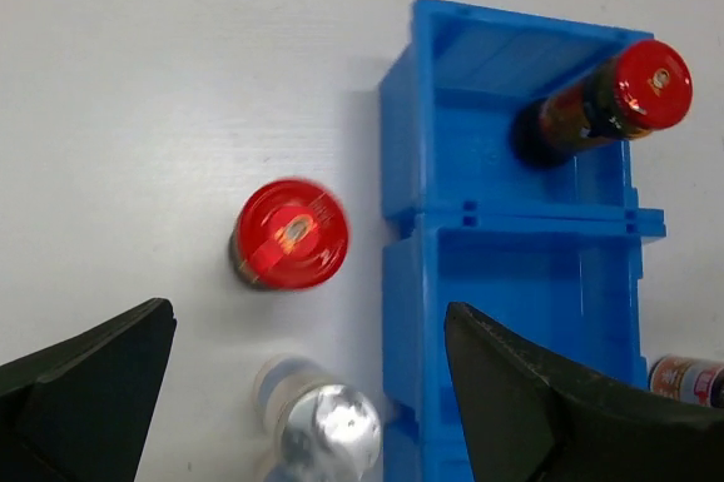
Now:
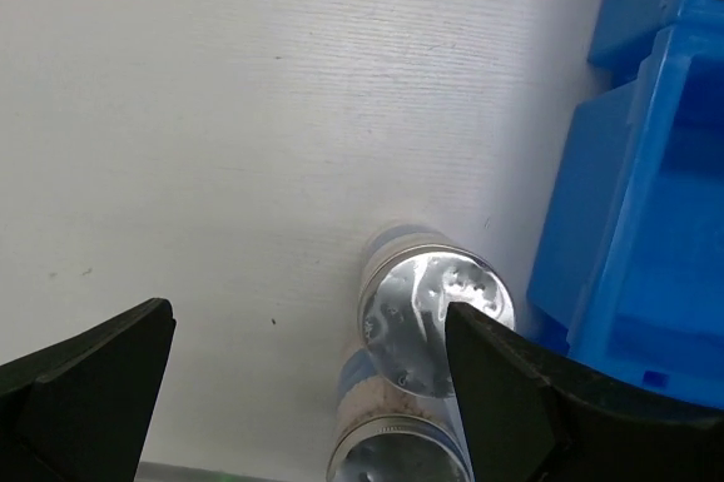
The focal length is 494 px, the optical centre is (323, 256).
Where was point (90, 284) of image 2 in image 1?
hidden
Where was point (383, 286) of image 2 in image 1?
[292, 416]
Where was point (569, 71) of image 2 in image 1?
[371, 225]
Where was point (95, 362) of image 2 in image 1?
on the gripper
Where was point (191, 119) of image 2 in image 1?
[85, 309]
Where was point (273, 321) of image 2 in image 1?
[189, 463]
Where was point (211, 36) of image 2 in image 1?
[95, 240]
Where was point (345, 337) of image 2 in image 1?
[252, 463]
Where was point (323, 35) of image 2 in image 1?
[190, 226]
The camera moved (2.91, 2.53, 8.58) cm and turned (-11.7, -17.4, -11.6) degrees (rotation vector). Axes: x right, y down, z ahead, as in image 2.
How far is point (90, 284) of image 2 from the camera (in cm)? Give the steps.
Match in image 1: hidden, so can't triangulate
Depth ≈ 34.8 cm
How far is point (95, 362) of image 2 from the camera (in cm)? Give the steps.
Match in image 1: it moves with the camera, so can't triangulate
Depth ≈ 10.3 cm
